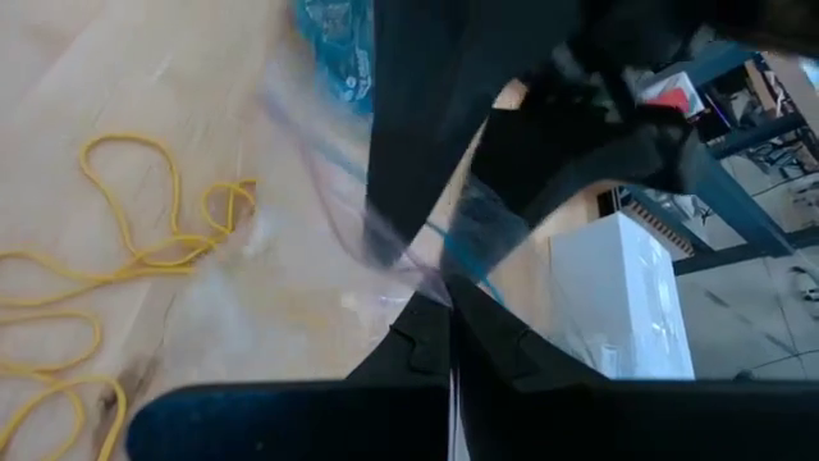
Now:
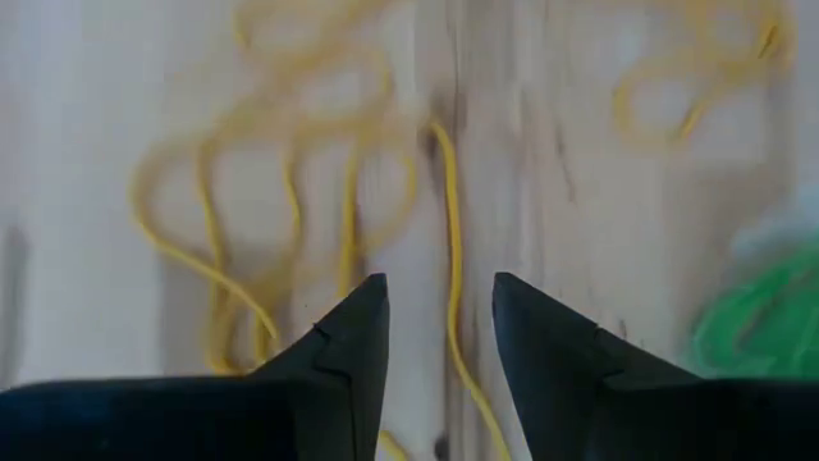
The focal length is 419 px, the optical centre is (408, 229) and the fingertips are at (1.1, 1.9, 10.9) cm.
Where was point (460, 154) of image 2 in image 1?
[128, 415]
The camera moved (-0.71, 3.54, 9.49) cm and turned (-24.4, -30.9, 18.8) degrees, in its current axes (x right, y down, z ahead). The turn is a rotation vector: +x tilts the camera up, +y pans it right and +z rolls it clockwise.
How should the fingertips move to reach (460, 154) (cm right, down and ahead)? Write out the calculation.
Match in image 1: (128, 415)
Lens distortion: small
With the camera's turn undone = (128, 415) rotated by (24.4, 30.9, -18.8) degrees = (428, 242)
Shift in y = 242 - 154 = 88 px
Pixels from centre = 242 - 229 = 13 px
Depth = (focal length * move down - pixels from centre * move ahead) / shift = (419 * 3.54 - 13 * 9.49) / 88 = (1483.26 - 123.37) / 88 = 1359.89 / 88 = 15.5 cm
Right of the camera = (x - centre x) * depth / focal length = (460 - 408) * 15.5 / 419 = 1.9 cm
Down from the camera = (y - centre y) * depth / focal length = (154 - 229) * 15.5 / 419 = -2.8 cm
From the fingertips = (right, down, depth) - fingertips = (1.9, -2.8, 15.5) - (1.1, 1.9, 10.9) = (0.8, -4.7, 4.6) cm
Between the fingers? no
